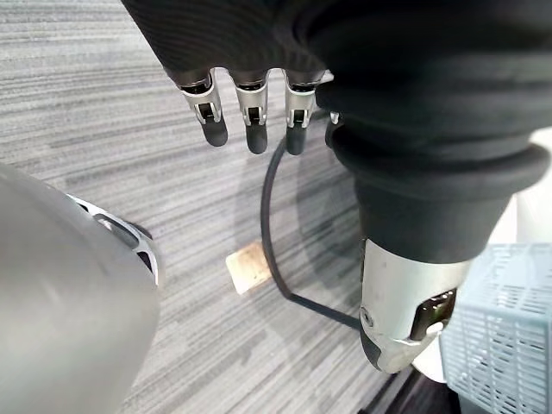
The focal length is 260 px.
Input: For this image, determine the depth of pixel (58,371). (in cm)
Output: 16 cm.
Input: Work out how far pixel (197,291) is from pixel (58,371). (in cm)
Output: 49 cm.
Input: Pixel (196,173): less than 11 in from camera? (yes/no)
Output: No.
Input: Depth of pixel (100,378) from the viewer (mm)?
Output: 199 mm.
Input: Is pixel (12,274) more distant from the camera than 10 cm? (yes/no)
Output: Yes.
